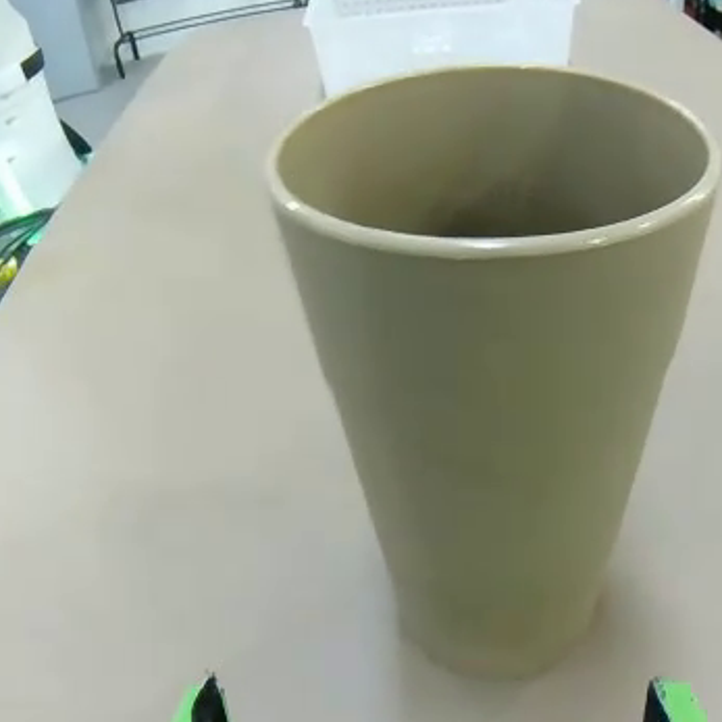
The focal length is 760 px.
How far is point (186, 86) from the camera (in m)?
0.637
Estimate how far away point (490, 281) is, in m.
0.113
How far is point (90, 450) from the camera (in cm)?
31.2
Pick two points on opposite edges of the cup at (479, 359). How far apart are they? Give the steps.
Physical size ~ 7.4 cm
Endpoints: (307, 315), (655, 405)
Size in the image = sqrt((655 - 307)**2 + (405 - 315)**2) = 359 px
